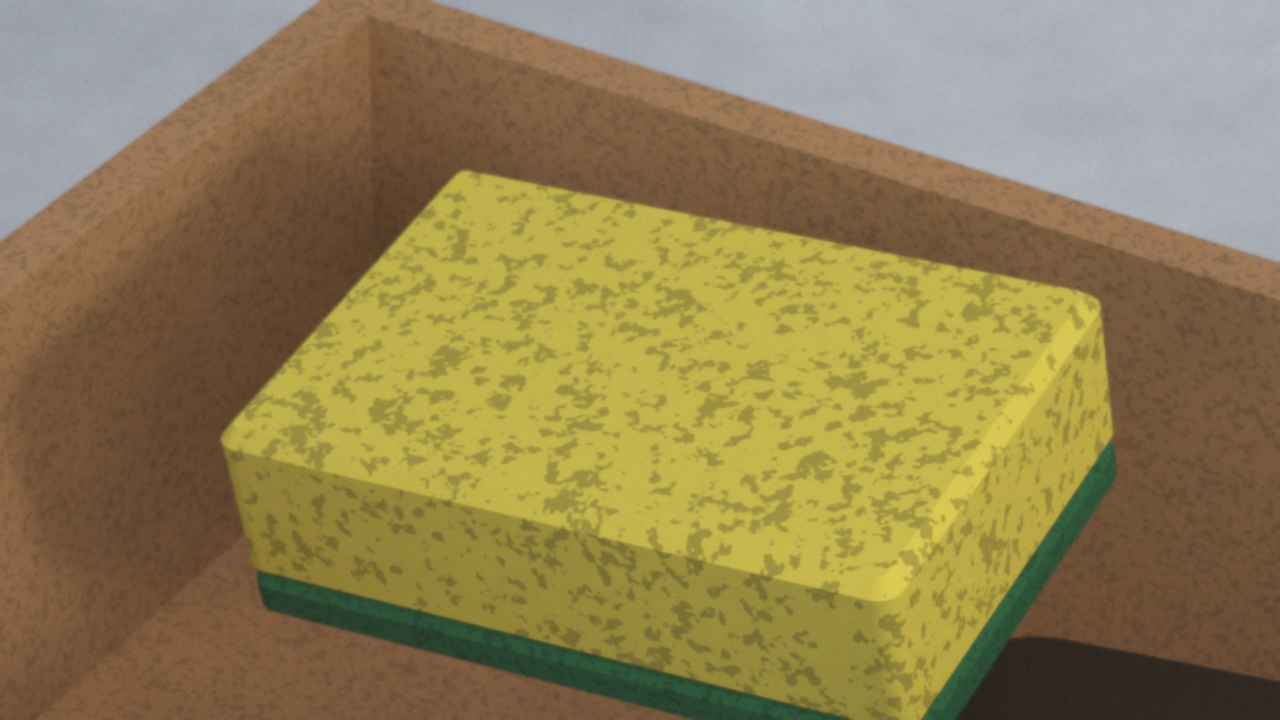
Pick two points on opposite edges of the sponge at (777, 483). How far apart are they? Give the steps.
True size ~ 10.5 cm
Opposite edges: (267, 383), (1073, 541)
Size in the image = sqrt((1073 - 267)**2 + (541 - 383)**2) = 821 px
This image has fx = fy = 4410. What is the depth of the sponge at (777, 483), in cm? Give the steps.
Distance = focal length * true size / size in the image = 4410 * 10.5 / 821 = 56.4 cm
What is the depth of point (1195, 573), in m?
0.62
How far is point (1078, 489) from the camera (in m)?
0.56
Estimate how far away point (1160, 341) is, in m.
0.60
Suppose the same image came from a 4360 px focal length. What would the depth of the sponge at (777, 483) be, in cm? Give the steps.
Distance = focal length * true size / size in the image = 4360 * 10.5 / 821 = 55.8 cm
